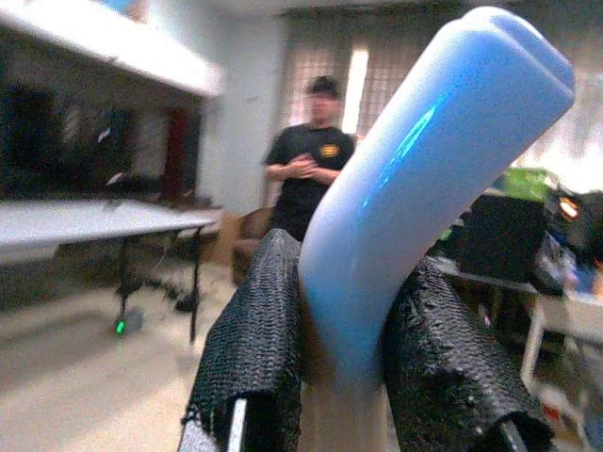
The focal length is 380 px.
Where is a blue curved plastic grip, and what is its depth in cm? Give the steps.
Position in the image: (488, 85)
Opposite edges: (319, 334), (532, 27)
Size in the image = sqrt((532 - 319)^2 + (334 - 27)^2) = 374 px
Real size: about 6.6 cm
Distance from the camera = focal length * real size / size in the image = 380 * 6.6 / 374 = 6.7 cm
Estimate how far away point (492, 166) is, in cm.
6.7
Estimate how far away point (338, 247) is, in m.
0.071
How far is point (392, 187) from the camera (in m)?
0.067
